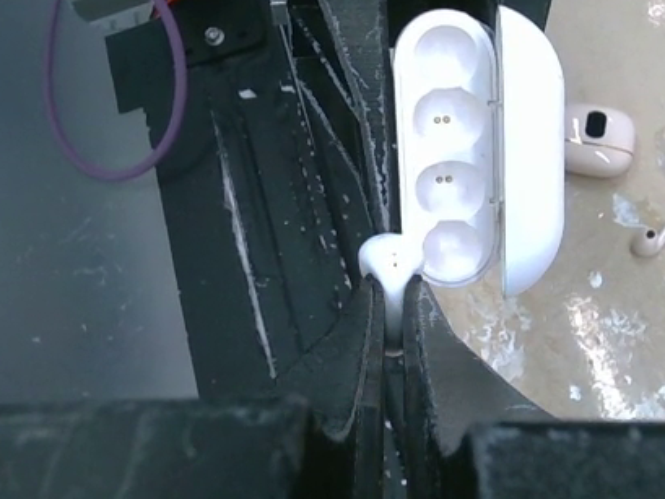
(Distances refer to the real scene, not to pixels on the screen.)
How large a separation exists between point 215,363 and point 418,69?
12.03 inches

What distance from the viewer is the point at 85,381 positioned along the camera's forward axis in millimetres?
434

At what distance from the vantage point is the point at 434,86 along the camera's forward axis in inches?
5.79

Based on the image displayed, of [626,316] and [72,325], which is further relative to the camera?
[72,325]

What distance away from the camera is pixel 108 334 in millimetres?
437

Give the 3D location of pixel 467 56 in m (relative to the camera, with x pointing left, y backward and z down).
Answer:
(-0.032, -0.145, -0.045)

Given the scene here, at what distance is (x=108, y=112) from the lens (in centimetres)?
47.2

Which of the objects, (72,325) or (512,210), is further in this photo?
(72,325)

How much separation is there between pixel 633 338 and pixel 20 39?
1.599 ft

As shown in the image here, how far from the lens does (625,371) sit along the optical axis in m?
0.369

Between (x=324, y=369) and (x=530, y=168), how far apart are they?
0.223 feet

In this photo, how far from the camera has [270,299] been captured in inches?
16.46

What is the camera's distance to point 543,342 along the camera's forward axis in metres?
0.383

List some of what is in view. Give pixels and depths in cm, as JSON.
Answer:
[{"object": "open case", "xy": [444, 122], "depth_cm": 14.9}, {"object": "white earbud", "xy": [389, 260], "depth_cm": 13.9}]

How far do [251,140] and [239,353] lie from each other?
0.471 ft

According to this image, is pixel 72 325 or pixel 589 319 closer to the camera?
pixel 589 319

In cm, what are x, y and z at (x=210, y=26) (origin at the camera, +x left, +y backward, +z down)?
(8.7, -46.3, -16.1)

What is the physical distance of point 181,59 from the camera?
43.4 centimetres
